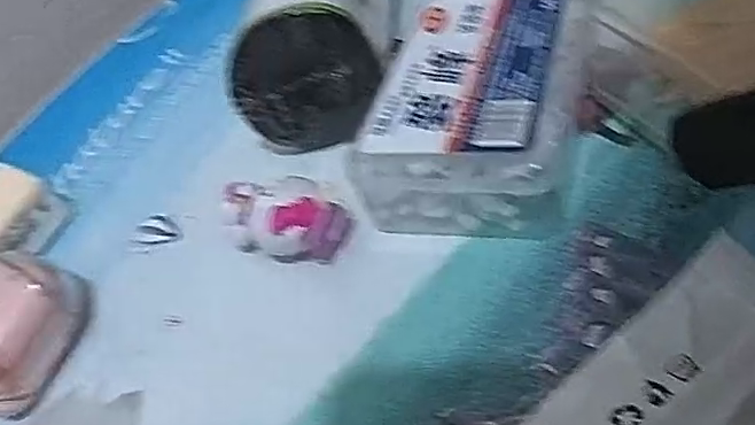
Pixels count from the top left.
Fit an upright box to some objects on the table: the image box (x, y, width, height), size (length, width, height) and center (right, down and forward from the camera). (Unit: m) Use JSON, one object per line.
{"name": "pink cartoon figurine", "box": [223, 177, 130, 86], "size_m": [0.054, 0.020, 0.020], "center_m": [-0.033, 0.000, 0.192]}

